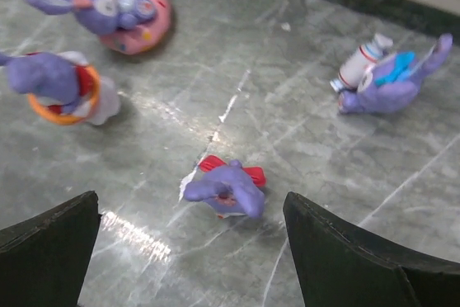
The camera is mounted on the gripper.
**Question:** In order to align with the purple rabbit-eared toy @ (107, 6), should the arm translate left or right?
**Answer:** left

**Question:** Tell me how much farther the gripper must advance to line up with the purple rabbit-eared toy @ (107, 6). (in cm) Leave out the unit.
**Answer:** 14.1

